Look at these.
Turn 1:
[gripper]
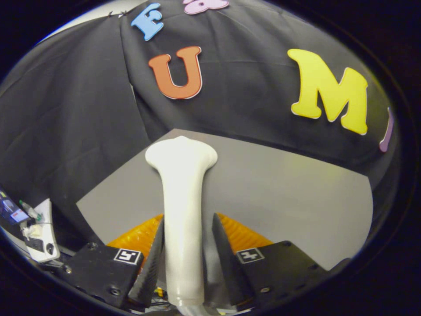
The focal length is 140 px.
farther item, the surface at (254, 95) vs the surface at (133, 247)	surface at (254, 95)
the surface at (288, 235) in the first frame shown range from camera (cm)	11
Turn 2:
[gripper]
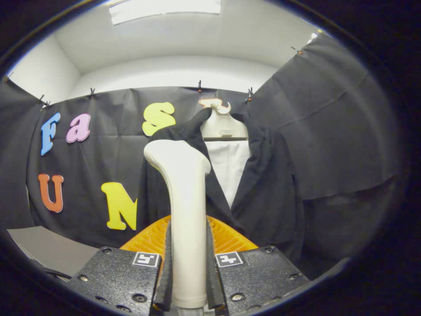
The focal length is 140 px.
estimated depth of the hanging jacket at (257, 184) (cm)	29
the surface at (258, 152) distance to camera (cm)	33
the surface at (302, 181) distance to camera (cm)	50
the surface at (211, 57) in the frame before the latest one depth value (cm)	42
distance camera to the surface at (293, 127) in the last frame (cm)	56
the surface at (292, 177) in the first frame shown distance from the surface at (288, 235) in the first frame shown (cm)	10
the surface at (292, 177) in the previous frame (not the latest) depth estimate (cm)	18
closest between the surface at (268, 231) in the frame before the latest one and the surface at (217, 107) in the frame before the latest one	surface at (268, 231) in the frame before the latest one
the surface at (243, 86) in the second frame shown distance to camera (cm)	111
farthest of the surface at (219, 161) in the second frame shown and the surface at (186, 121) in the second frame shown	surface at (186, 121) in the second frame shown
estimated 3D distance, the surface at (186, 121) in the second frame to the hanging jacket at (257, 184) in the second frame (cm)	61
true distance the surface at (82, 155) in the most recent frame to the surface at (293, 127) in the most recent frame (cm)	112
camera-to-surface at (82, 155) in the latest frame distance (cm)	55
